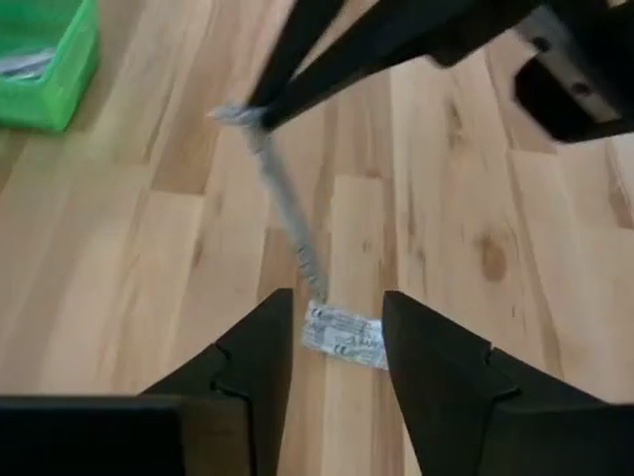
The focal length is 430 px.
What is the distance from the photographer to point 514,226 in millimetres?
306

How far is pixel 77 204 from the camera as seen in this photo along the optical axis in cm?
27.7

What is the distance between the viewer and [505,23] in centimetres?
12.4

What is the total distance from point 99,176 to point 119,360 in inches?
5.13

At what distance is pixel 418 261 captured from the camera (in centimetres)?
28.5

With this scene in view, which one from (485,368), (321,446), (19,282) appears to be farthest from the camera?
(19,282)

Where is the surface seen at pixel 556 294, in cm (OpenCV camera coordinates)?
(15.7, 3.7, 28.4)

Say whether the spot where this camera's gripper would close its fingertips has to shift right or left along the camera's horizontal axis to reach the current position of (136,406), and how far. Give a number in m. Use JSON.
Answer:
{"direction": "left", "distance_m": 0.021}

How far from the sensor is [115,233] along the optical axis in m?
0.270

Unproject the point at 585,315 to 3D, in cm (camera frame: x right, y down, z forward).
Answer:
(17.2, 5.0, 27.9)

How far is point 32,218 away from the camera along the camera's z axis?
0.881 ft

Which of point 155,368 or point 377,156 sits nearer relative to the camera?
point 155,368

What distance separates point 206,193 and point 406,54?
0.181 m

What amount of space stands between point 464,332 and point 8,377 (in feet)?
0.813

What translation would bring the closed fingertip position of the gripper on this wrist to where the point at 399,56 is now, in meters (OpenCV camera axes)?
(0.022, -0.082, 0.038)

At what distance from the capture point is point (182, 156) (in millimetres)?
305

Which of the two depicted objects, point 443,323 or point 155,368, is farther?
point 155,368

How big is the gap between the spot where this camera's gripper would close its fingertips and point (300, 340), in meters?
0.147

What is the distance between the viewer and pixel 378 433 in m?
0.231

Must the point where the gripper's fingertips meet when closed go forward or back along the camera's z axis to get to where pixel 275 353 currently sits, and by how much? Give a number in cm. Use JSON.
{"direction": "back", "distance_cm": 3.5}

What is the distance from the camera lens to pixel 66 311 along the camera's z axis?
24.3 cm

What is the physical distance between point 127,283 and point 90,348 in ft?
0.138

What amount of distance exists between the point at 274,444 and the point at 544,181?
319 millimetres

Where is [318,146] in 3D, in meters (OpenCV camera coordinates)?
(0.001, -0.069, 0.323)

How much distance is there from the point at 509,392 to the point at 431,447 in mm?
25

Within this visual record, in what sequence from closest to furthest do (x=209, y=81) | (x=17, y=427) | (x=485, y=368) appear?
1. (x=17, y=427)
2. (x=485, y=368)
3. (x=209, y=81)

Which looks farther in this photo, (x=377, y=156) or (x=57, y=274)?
(x=377, y=156)
